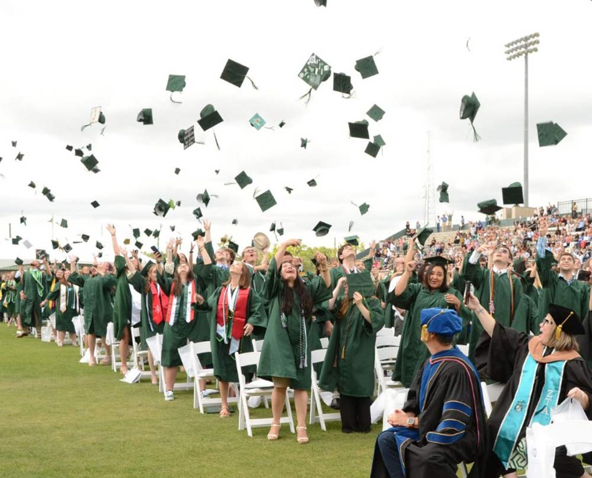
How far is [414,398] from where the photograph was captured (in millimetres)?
5133

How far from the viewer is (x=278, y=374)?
7.58 m

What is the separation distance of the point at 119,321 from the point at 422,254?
20895 mm

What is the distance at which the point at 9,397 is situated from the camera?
10.7 metres

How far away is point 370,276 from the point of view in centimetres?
822

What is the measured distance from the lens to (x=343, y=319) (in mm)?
8344

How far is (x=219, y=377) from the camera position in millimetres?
9078

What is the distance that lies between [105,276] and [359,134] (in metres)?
6.81

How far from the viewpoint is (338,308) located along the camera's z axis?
8359 millimetres

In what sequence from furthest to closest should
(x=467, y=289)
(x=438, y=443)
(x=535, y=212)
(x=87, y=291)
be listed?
(x=535, y=212)
(x=87, y=291)
(x=467, y=289)
(x=438, y=443)

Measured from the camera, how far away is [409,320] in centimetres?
814

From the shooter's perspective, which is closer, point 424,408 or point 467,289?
point 424,408

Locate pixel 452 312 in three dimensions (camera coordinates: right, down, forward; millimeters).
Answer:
(1018, 477, 4961)

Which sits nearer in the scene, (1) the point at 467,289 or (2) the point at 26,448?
(1) the point at 467,289

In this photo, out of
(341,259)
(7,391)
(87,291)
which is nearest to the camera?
(341,259)

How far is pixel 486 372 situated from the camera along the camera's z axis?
5688 millimetres

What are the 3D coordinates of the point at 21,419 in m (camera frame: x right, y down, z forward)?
(-3.26, 2.14, 9.07)

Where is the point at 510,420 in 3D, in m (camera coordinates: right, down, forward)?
(1.45, 1.23, 5.18)

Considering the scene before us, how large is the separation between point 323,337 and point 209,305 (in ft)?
5.76

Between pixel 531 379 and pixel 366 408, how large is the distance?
3239 mm

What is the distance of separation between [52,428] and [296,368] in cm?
290

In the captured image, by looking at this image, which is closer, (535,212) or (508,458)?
(508,458)

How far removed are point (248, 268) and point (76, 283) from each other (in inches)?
366
